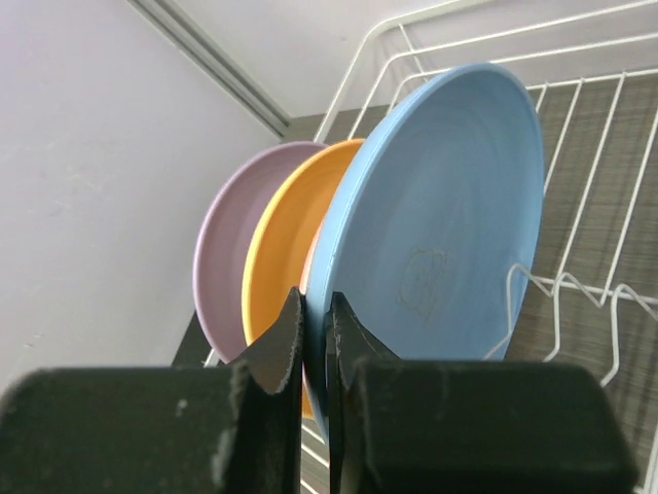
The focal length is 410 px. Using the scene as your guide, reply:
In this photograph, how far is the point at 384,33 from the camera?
1.414ft

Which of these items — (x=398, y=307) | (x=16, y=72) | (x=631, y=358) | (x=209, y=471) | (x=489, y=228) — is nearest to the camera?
(x=209, y=471)

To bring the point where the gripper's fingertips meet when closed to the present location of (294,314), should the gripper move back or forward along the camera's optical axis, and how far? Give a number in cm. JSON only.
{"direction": "back", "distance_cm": 3.5}

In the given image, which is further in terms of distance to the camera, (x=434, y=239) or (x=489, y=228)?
(x=489, y=228)

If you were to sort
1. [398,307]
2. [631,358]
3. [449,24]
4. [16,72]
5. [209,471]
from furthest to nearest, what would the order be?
[16,72] → [449,24] → [631,358] → [398,307] → [209,471]

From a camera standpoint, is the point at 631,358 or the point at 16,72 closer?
the point at 631,358

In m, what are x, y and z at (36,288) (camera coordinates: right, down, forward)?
(-0.341, 0.046, 0.464)

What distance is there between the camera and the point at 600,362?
0.27 m

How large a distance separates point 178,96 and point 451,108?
49.3 centimetres

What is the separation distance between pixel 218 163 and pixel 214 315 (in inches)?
15.33

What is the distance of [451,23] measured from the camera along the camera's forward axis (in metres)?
0.39

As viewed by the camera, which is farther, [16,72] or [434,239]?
[16,72]

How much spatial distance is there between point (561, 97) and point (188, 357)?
533mm

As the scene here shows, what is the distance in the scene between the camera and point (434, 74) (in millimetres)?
446

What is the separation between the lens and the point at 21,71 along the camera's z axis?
430mm

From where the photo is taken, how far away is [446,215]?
0.18 m

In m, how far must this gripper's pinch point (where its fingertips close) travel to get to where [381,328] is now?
0.04

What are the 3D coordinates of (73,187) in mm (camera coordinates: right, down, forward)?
(-307, -73, 478)

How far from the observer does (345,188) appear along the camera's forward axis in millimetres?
126

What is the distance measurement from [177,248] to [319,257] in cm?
50.2

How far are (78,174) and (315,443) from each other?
409 mm

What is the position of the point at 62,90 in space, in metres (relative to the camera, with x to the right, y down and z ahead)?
(-0.307, -0.183, 0.458)

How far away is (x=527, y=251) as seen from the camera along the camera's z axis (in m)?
0.23

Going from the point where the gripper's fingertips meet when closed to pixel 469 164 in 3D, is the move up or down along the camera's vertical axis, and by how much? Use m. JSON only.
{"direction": "up", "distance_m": 0.057}

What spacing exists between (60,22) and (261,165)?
1.169 ft

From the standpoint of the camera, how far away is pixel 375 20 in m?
0.42

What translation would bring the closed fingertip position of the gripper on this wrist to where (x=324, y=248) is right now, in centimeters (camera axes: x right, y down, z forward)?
(0.2, -1.8, -2.5)
